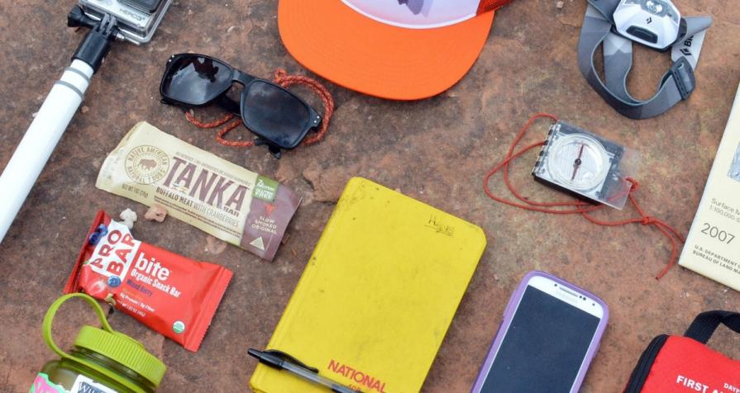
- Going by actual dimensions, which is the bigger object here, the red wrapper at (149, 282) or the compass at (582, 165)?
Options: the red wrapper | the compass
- the red wrapper
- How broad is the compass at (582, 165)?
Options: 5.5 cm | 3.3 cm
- 5.5 cm
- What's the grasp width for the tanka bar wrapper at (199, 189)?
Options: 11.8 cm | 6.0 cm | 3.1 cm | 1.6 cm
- 6.0 cm
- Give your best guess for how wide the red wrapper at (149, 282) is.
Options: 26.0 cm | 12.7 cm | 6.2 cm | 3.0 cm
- 6.2 cm
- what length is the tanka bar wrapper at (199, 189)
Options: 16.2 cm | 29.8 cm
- 16.2 cm
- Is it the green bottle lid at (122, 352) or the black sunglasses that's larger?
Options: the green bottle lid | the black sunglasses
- the black sunglasses
